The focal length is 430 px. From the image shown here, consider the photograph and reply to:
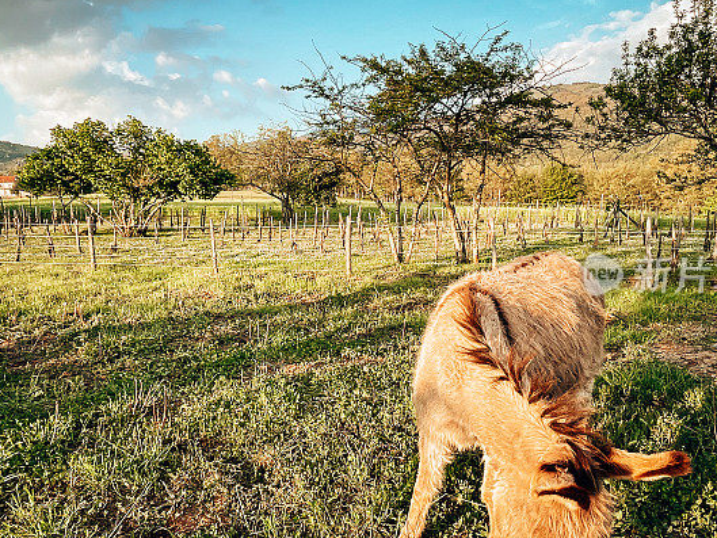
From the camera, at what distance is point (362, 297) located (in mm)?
10559

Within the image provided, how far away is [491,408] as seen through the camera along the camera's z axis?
2.25 meters

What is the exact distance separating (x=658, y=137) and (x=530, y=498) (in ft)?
51.0

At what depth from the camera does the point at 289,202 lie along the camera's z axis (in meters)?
37.5

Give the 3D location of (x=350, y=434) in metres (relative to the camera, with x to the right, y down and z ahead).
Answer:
(-0.10, 1.68, 4.35)

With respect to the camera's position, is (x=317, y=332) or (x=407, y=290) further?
(x=407, y=290)

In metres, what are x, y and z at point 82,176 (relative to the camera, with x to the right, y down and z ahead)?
(-16.64, -5.50, 25.27)

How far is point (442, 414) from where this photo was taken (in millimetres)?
2741

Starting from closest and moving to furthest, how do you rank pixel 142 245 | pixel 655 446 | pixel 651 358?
pixel 655 446
pixel 651 358
pixel 142 245

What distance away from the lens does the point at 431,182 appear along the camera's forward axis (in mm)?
16956

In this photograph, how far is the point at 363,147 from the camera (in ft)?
53.2

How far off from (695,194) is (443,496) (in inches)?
2278

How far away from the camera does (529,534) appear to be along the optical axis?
1.92 metres

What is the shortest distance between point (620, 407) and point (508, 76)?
1258cm

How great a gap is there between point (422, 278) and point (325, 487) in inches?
400

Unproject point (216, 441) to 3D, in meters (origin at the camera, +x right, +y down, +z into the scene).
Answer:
(-1.43, 1.72, 4.24)

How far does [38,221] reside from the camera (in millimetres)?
30951

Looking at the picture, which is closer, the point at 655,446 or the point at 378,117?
the point at 655,446

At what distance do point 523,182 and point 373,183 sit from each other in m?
50.2

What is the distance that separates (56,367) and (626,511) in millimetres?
6796

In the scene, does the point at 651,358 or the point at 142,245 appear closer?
the point at 651,358

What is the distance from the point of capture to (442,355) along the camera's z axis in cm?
282

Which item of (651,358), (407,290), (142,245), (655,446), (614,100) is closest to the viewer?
(655,446)
